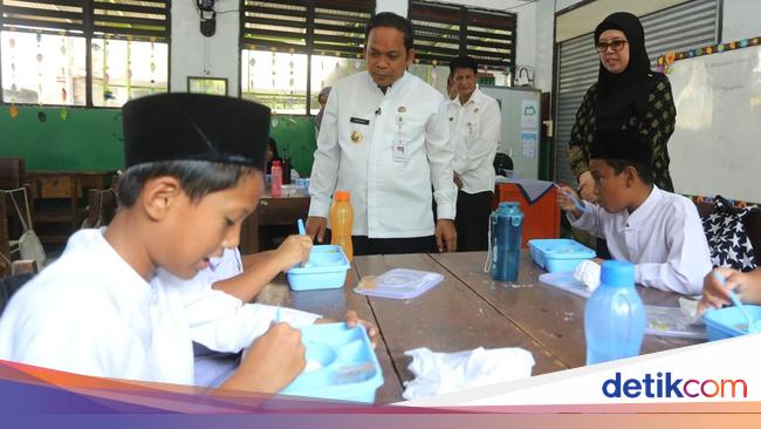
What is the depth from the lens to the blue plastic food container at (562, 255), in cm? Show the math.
Opposite edges: (530, 255), (595, 253)
True size parallel to the image plane ~ 19.8 cm
Apparent size = sqrt((595 - 530)**2 + (255 - 253)**2) = 65 px
Focal length ~ 540 px
Distance = focal length * true size / apparent size = 540 * 19.8 / 65 = 164.5 cm
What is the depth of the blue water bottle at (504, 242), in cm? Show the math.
Opposite edges: (507, 201), (501, 282)
True size parallel to the image plane ~ 22.6 cm
Apparent size = sqrt((507 - 501)**2 + (282 - 201)**2) = 81 px
Distance = focal length * true size / apparent size = 540 * 22.6 / 81 = 150.7 cm
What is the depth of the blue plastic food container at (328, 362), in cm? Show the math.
Opposite edges: (280, 392), (376, 392)
True size parallel to the image plane ~ 14.1 cm
Apparent size = 376 - 280 = 96 px
Distance = focal length * true size / apparent size = 540 * 14.1 / 96 = 79.3 cm
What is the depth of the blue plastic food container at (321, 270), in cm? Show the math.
Opposite edges: (286, 272), (347, 272)
True size parallel to the image plane ~ 15.8 cm
Apparent size = 347 - 286 = 61 px
Distance = focal length * true size / apparent size = 540 * 15.8 / 61 = 139.9 cm
